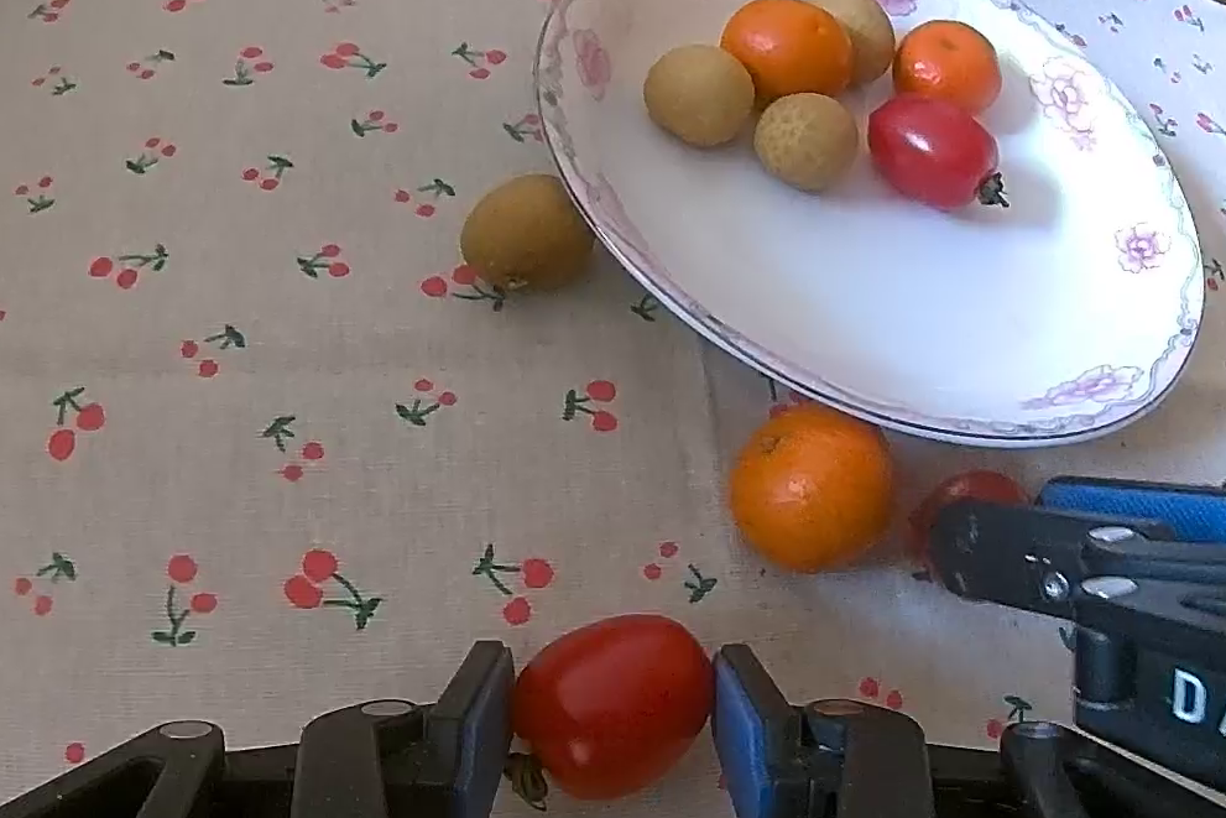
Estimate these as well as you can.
the red tomato seen at [610, 703] grip opening:
31 millimetres
line length the red tomato seen at [610, 703] to the flowered white plate seen at [1043, 318]:
162 millimetres
